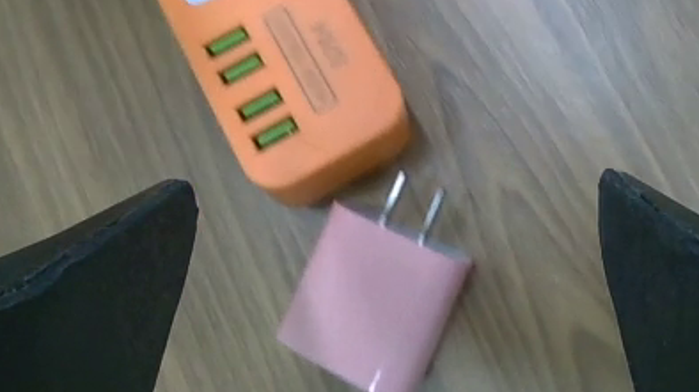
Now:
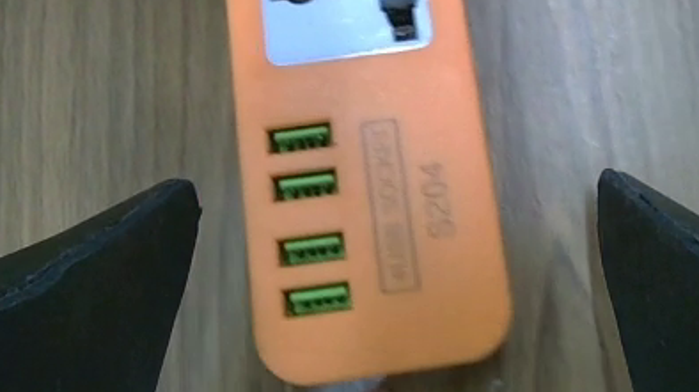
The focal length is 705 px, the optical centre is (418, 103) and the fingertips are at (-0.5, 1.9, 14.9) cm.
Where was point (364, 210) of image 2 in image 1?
[285, 68]
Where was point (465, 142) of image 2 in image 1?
[334, 3]
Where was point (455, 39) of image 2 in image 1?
out of view
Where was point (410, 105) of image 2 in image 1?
out of view
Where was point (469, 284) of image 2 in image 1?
[368, 86]
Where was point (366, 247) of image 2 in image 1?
[294, 90]
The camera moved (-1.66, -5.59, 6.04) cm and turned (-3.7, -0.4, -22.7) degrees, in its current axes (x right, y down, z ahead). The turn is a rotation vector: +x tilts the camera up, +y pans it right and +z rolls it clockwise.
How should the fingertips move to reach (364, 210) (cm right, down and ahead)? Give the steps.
In image 1: (285, 68)
Lens distortion: small
With the camera's turn undone = (285, 68) rotated by (3.7, 0.4, 22.7) degrees = (322, -25)
Parallax in y = -25 − 210 = -235 px
Pixels from centre = -25 − 103 = -128 px
Depth = (focal length × move down − pixels from centre × move ahead) / parallax = (705 × (-5.59) − (-128) × 6.04) / (-235) = (-3940.95 − (-773.12)) / (-235) = -3167.83 / (-235) = 13.5 cm
Right of the camera = (x − centre x) × depth / focal length = (364 − 418) × 13.5 / 705 = -1.0 cm
Down from the camera = (y − centre y) × depth / focal length = (210 − 103) × 13.5 / 705 = 2.0 cm
From the fingertips = (right, down, depth) − fingertips = (-1.0, 2.0, 13.5) − (-0.5, 1.9, 14.9) = (-0.5, 0.1, -1.4) cm
If I closed now, would that point be between the fingertips? maybe
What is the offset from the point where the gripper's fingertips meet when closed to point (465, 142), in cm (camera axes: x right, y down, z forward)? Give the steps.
In image 1: (334, 3)
Lens distortion: small
With the camera's turn undone = (334, 3) rotated by (3.7, 0.4, 22.7) degrees = (392, -67)
Parallax in y = -67 − 142 = -209 px
Pixels from centre = -67 − 103 = -170 px
Depth = (focal length × move down − pixels from centre × move ahead) / parallax = (705 × (-5.59) − (-170) × 6.04) / (-209) = (-3940.95 − (-1026.8)) / (-209) = -2914.15 / (-209) = 13.9 cm
Right of the camera = (x − centre x) × depth / focal length = (465 − 418) × 13.9 / 705 = 0.9 cm
Down from the camera = (y − centre y) × depth / focal length = (142 − 103) × 13.9 / 705 = 0.8 cm
From the fingertips = (right, down, depth) − fingertips = (0.9, 0.8, 13.9) − (-0.5, 1.9, 14.9) = (1.4, -1.1, -1.0) cm
If I closed now, would that point be between the fingertips? maybe
